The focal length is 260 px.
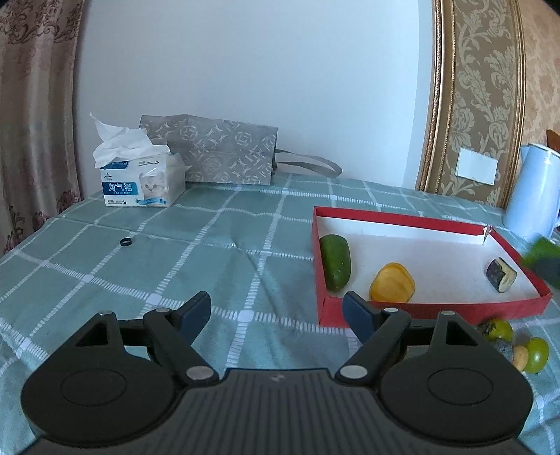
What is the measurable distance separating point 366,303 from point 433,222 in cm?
31.1

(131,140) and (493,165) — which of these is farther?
(493,165)

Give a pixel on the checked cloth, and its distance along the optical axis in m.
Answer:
(174,252), 0.287 m

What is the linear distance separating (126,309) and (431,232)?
41.0 centimetres

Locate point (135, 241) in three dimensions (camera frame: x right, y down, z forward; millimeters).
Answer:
(-181, 10, 299)

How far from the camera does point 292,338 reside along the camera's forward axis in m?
0.194

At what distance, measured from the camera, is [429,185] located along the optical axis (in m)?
0.679

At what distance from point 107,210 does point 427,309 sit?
18.30 inches

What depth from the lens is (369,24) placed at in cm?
57.3

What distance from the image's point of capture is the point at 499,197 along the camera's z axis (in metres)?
0.664

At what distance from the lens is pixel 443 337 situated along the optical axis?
2.67 inches

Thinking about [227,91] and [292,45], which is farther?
[227,91]

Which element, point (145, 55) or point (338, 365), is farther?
point (145, 55)

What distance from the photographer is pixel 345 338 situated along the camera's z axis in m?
0.198

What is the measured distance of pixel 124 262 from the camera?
0.853ft

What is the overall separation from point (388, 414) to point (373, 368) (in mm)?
18

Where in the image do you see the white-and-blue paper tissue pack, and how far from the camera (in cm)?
[143, 184], 37.3 cm

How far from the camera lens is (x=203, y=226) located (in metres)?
0.352

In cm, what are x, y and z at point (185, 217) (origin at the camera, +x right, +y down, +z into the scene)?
(-13.7, -2.3, 37.1)
